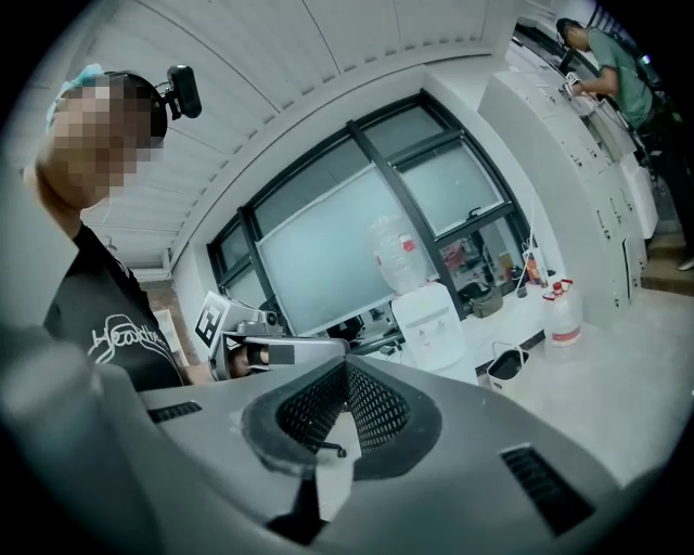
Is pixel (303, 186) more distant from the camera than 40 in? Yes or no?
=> yes
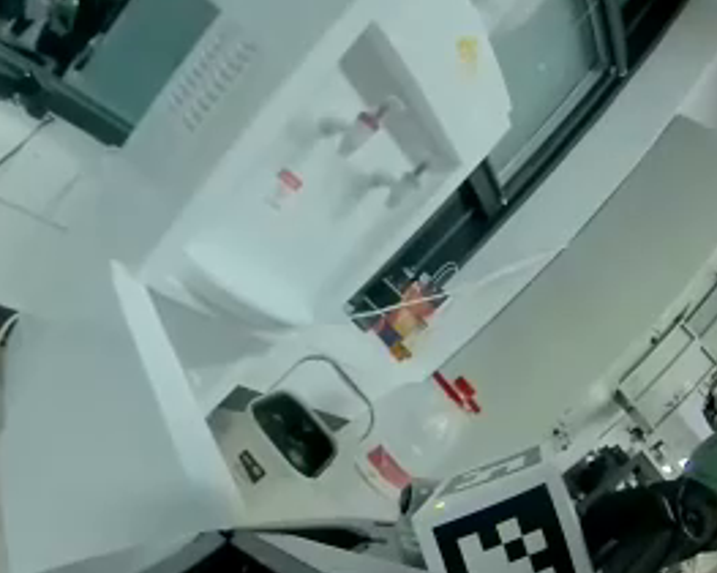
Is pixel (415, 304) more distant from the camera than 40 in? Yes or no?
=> yes
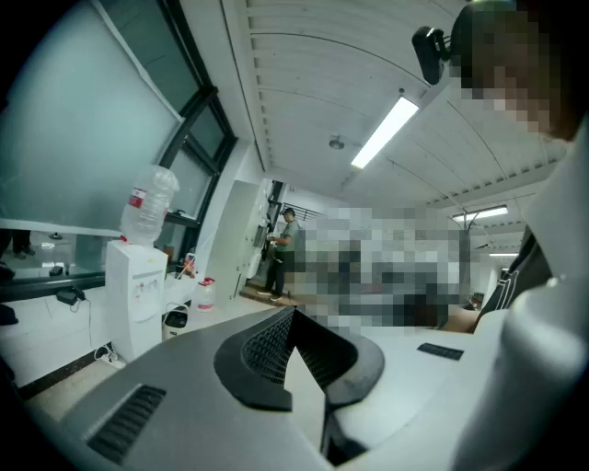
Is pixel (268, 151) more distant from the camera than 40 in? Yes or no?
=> yes
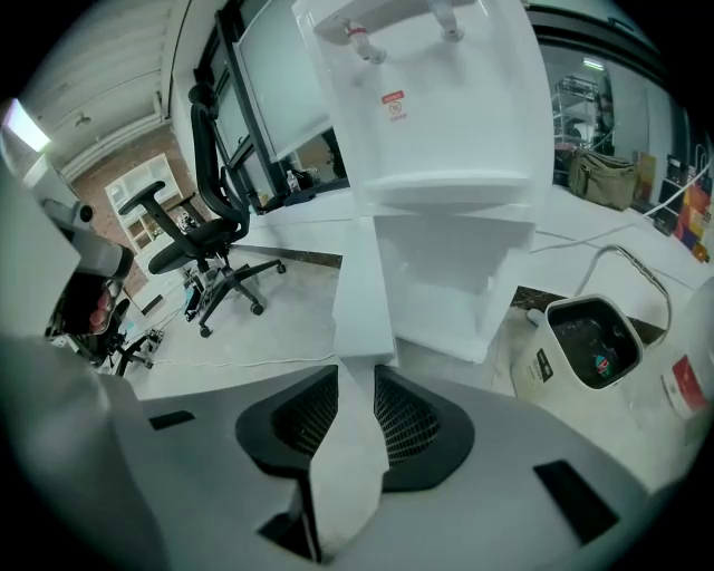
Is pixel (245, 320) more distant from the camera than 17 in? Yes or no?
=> yes
